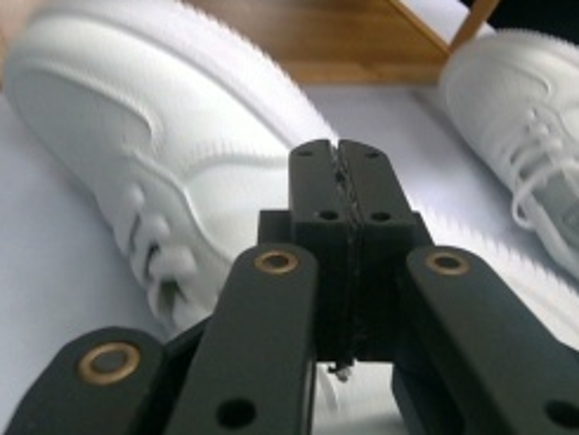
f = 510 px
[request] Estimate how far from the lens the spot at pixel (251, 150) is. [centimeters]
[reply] Looks like 19 centimeters.
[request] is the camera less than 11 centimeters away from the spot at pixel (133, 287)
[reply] No
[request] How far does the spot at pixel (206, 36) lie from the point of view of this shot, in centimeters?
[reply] Around 20 centimeters.
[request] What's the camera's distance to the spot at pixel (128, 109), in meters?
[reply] It's roughly 0.19 meters from the lens.
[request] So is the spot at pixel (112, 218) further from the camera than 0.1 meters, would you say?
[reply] Yes
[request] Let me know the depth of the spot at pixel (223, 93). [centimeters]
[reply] 19 centimeters, roughly.
